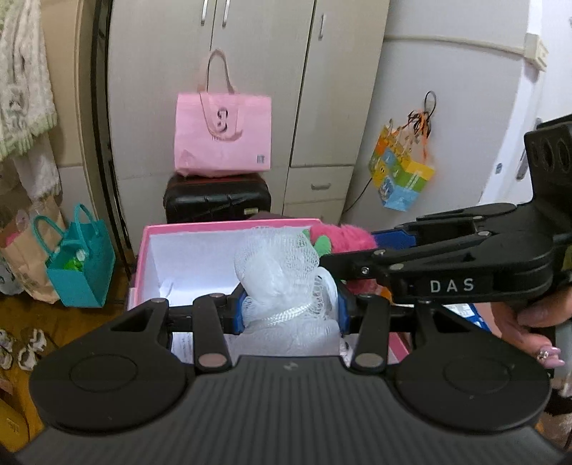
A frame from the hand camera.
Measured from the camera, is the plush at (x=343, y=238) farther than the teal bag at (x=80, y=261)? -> Nope.
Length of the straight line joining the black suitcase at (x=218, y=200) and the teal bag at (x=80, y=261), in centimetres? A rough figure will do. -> 54 centimetres.
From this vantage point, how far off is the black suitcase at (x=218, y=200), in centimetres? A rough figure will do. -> 81 centimetres.
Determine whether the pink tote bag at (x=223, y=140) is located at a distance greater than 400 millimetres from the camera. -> Yep.
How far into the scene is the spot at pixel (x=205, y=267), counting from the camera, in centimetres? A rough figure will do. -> 31 centimetres.
